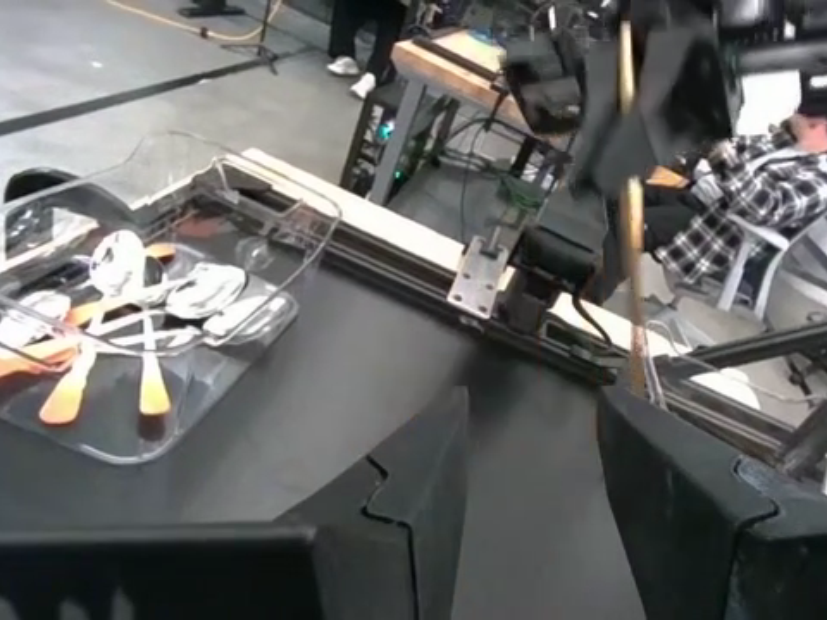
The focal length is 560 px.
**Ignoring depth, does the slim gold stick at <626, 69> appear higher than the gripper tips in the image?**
Yes.

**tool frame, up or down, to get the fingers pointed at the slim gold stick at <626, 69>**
up

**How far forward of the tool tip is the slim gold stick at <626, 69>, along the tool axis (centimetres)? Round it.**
17

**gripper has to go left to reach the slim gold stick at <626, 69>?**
No.

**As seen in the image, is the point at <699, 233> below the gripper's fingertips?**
No.

